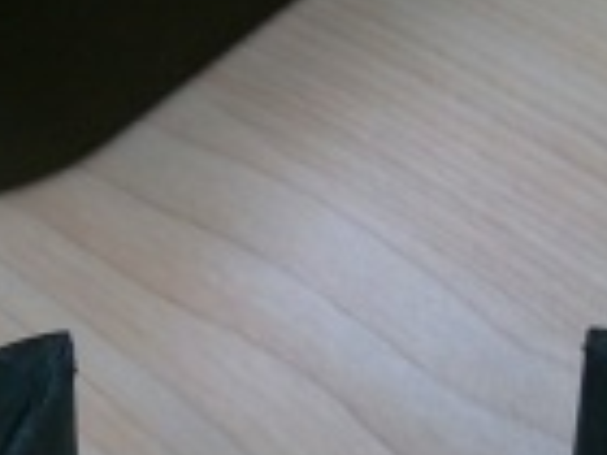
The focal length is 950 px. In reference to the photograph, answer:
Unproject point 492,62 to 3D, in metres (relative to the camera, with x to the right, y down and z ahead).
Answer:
(0.036, -0.031, 0.189)

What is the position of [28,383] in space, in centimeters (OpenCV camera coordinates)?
(-2.5, 1.4, 8.5)

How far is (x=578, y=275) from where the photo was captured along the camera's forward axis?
6.23 inches

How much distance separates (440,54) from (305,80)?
0.088 ft

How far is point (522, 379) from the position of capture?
0.483 ft

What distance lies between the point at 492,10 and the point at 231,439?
105 mm

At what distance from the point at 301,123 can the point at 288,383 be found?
5.5 cm

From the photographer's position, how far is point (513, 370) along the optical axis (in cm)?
14.8

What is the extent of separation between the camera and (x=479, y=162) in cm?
17.4

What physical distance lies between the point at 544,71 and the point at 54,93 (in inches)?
3.62

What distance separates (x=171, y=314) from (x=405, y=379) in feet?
0.13

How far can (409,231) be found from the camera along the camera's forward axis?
6.51 inches

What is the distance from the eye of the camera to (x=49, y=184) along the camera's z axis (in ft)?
0.58

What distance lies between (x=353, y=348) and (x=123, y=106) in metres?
0.07

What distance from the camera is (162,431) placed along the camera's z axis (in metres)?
0.14

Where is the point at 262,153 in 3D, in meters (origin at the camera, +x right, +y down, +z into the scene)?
(-0.008, -0.013, 0.177)

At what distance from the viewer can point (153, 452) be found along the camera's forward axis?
0.466ft

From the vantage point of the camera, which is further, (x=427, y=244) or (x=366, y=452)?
(x=427, y=244)

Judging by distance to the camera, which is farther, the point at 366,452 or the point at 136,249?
the point at 136,249

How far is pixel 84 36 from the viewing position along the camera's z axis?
0.16 m
